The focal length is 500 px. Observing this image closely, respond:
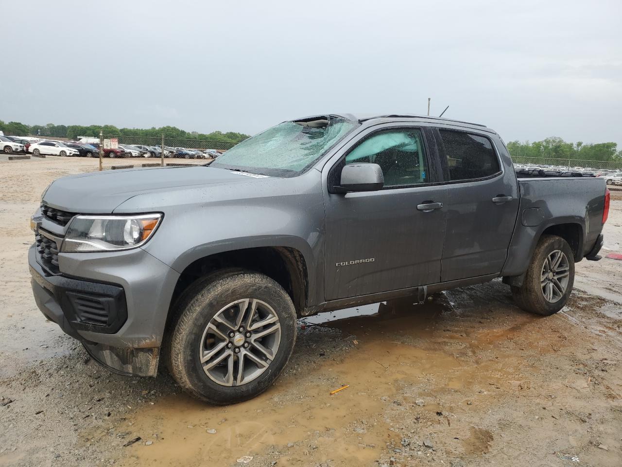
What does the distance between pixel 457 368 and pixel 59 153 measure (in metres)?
46.6

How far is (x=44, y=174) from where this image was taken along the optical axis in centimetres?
1817

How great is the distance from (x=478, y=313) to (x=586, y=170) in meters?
35.7

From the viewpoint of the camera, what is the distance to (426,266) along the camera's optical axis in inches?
155

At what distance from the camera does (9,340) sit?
13.3 feet

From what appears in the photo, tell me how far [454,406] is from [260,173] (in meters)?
2.04

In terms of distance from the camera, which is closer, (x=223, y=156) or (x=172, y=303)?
(x=172, y=303)

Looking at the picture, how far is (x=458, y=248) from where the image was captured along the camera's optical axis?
13.4 ft

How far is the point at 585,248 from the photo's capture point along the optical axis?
521 centimetres

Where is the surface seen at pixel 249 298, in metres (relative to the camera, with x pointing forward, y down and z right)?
(3.07, 0.40, -0.38)

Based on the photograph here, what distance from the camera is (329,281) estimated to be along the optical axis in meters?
3.45

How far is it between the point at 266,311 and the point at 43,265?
1404mm

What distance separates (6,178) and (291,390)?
16.5 metres

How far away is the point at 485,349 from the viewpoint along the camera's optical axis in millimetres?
4258

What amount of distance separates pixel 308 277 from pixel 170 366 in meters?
1.03

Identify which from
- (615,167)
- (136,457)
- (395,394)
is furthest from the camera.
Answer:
(615,167)

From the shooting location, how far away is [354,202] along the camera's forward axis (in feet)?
11.3

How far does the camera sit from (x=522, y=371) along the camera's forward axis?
12.6 ft

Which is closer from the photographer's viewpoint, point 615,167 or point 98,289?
point 98,289

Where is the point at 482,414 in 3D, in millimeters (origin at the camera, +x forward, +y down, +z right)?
(3156, 1145, 1083)

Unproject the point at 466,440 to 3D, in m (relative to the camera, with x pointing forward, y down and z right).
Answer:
(2.86, 1.18, 0.89)

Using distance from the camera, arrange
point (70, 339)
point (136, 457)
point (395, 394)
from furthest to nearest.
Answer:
point (70, 339) > point (395, 394) > point (136, 457)
